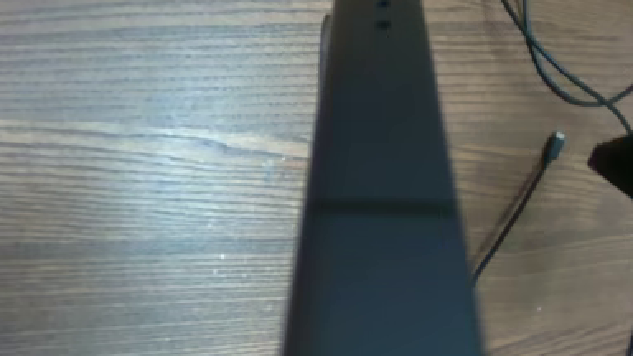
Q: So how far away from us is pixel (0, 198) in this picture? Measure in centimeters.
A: approx. 31 cm
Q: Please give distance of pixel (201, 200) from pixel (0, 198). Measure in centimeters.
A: approx. 12 cm
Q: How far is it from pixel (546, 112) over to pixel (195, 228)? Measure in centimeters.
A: approx. 33 cm
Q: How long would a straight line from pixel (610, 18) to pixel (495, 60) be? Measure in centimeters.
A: approx. 16 cm
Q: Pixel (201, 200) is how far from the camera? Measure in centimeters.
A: approx. 36 cm
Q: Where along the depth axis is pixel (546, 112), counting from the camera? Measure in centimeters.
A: approx. 48 cm
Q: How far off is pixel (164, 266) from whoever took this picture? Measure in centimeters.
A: approx. 35 cm
